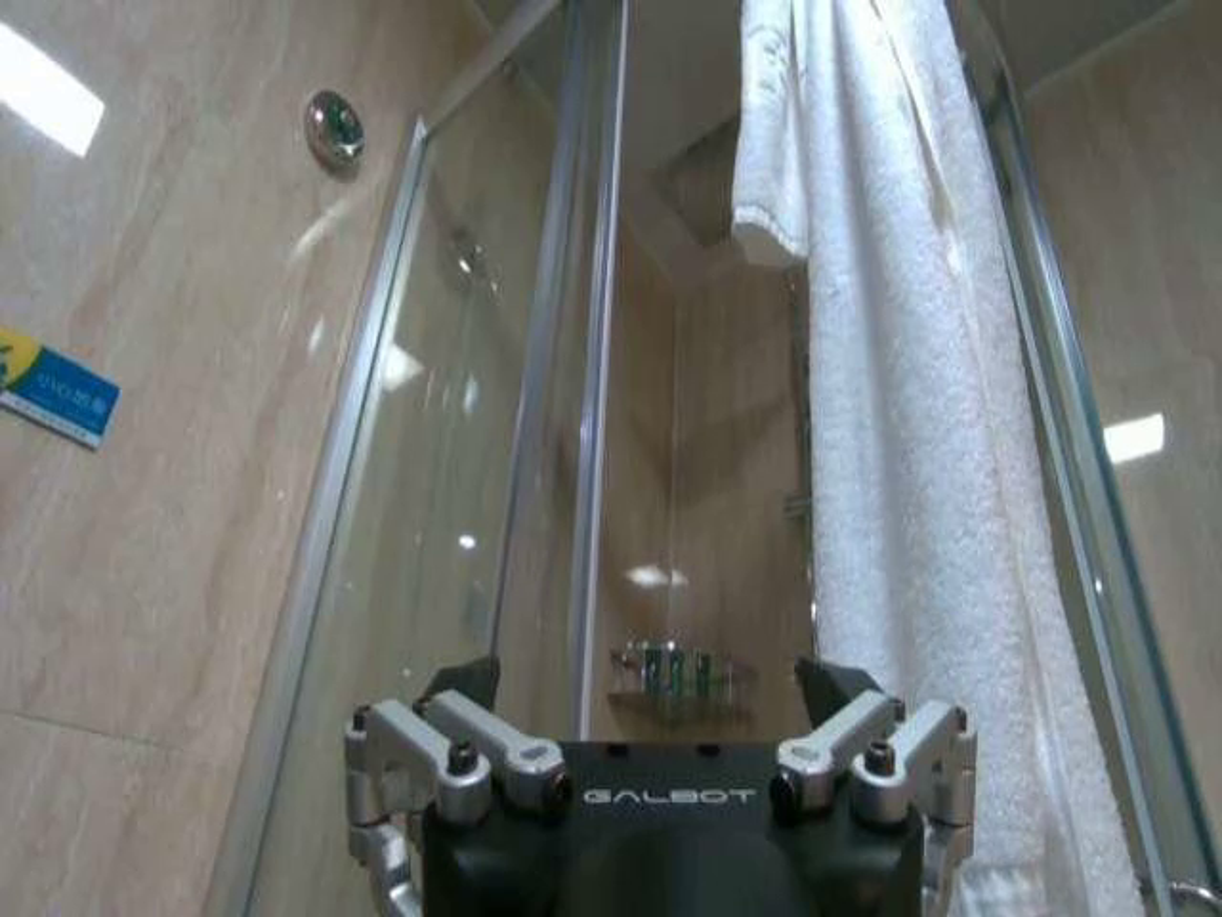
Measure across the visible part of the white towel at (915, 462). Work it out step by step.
Actual span: about 15.9 cm
Endpoints: (813, 483), (1034, 438)
Span in the image = sqrt((1034 - 813)^2 + (483 - 438)^2) = 226 px
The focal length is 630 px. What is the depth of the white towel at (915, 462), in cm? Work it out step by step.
Depth = focal length * actual span / span in the image = 630 * 15.9 / 226 = 44.3 cm
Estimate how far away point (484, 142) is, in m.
1.211
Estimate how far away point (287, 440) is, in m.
0.821
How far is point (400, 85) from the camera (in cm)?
109.5
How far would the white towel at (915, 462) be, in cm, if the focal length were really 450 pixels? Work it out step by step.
Depth = focal length * actual span / span in the image = 450 * 15.9 / 226 = 31.7 cm
